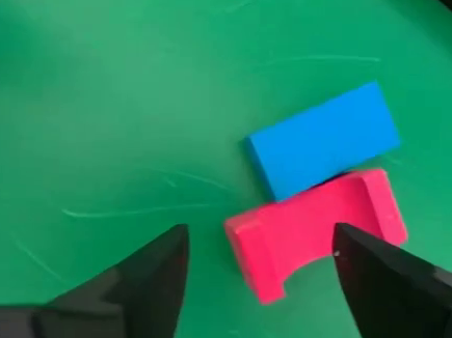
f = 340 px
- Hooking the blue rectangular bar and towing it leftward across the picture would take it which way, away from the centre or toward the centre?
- toward the centre
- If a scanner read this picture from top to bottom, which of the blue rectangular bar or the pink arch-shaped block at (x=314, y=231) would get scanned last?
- the pink arch-shaped block
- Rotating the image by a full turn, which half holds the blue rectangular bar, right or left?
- right
